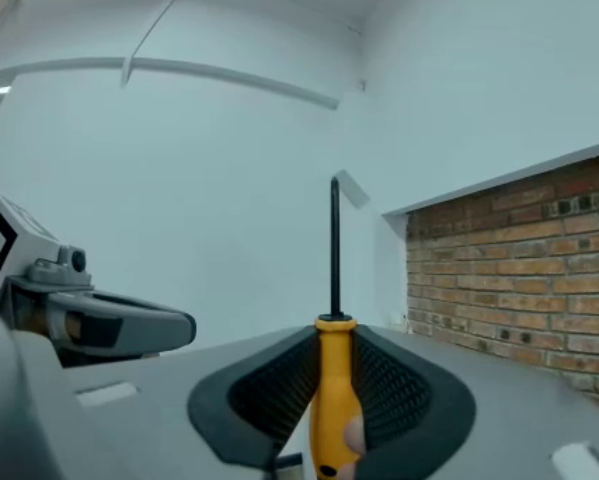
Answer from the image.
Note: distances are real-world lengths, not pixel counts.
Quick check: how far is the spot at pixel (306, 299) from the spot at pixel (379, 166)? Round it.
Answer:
81 cm
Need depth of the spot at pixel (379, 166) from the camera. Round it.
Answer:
105 cm
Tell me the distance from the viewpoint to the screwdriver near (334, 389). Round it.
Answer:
10 cm
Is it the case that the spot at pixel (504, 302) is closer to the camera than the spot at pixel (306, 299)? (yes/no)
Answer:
Yes
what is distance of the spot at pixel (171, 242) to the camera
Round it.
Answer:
90 cm
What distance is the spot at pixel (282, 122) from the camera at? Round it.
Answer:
110 cm
